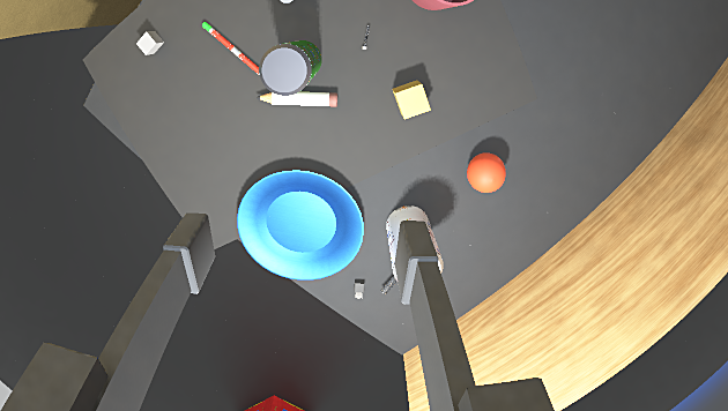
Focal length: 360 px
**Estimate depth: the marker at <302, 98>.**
45.6 cm

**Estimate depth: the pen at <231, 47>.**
42.9 cm

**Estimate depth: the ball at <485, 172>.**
47.4 cm

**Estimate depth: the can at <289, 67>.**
32.9 cm

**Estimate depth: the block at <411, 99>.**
44.3 cm

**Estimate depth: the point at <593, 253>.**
54.0 cm

